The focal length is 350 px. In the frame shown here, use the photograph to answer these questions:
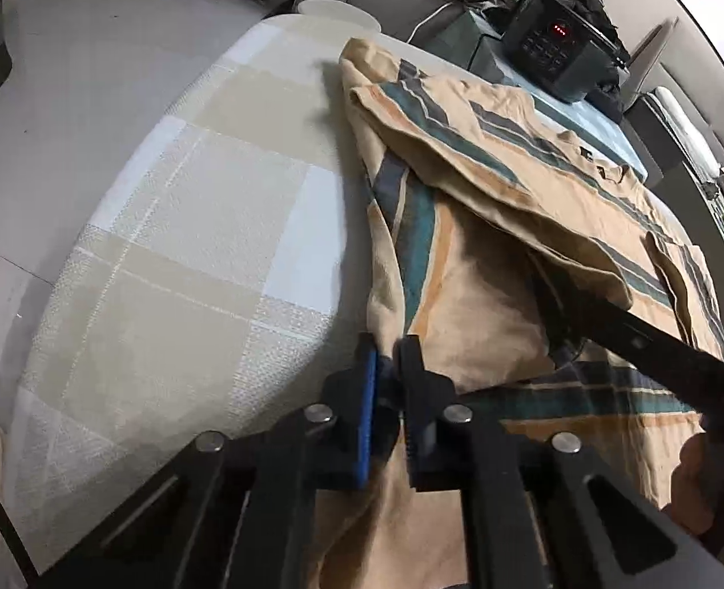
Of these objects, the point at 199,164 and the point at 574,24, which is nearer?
the point at 199,164

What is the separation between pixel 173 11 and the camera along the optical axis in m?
1.018

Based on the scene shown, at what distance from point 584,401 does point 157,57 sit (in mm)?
1411

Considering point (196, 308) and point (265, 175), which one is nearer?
point (196, 308)

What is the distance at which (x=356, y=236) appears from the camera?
0.165 metres

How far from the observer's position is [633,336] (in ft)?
0.467

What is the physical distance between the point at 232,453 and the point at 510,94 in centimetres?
39.5

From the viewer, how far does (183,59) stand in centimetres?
90.9

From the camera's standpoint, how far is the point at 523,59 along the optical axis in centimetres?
68.5

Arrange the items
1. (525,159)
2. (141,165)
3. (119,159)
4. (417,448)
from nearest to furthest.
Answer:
(417,448)
(141,165)
(525,159)
(119,159)

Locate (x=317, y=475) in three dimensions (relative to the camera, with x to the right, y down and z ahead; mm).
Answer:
(-10, 39, 69)

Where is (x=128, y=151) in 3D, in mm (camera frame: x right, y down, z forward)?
(-615, -345, 705)

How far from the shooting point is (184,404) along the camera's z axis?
10.9cm

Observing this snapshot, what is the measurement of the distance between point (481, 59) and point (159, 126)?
946 mm

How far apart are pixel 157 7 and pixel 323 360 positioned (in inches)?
72.03

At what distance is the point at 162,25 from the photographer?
37.64 inches

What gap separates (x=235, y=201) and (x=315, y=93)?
0.109 m

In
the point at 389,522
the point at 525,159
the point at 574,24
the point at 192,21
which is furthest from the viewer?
the point at 192,21

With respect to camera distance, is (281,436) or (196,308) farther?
(196,308)

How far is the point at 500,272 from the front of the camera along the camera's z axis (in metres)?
0.173

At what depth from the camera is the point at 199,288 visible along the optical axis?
0.129 metres

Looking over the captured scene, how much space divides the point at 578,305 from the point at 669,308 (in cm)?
21.2

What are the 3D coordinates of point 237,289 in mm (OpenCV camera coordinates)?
(-49, -1, 134)
